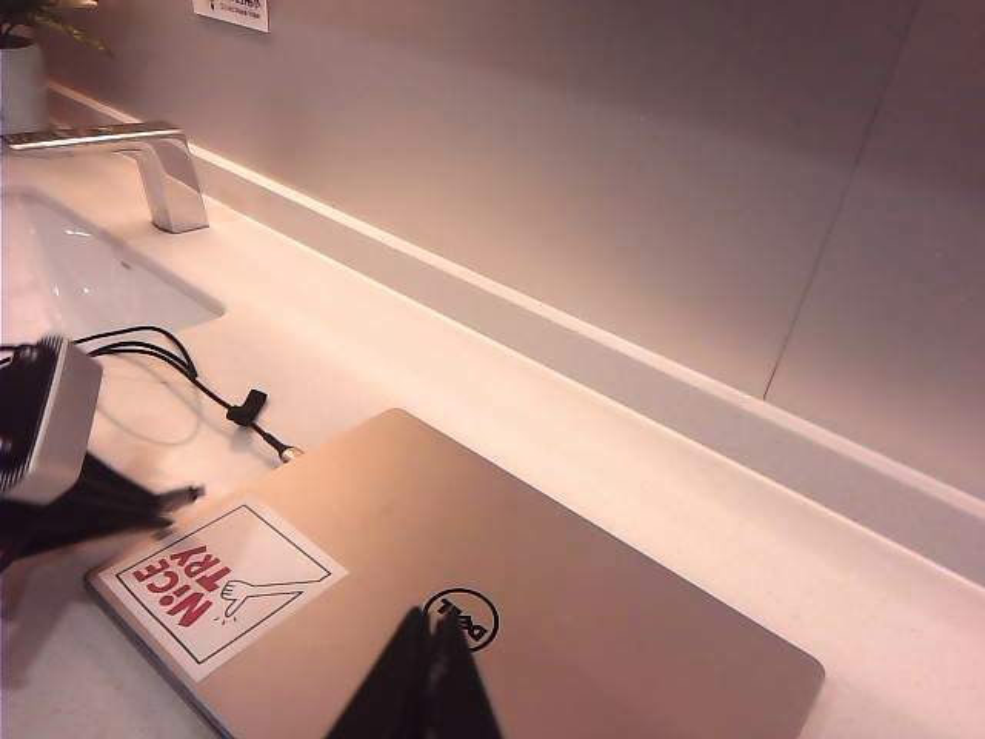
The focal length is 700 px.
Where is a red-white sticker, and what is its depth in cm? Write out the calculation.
Pixel: (213, 585)
Endpoints: (148, 628), (290, 526)
Size in pixels = √((290 − 148)² + (628 − 526)²) = 175 px
Actual size ≈ 8.7 cm
Depth = focal length × actual size / size in pixels = 700 × 8.7 / 175 = 34.8 cm
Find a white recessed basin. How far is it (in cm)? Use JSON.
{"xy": [77, 284], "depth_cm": 67.4}
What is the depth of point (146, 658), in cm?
34.2
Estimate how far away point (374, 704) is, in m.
0.079
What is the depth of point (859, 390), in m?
0.488
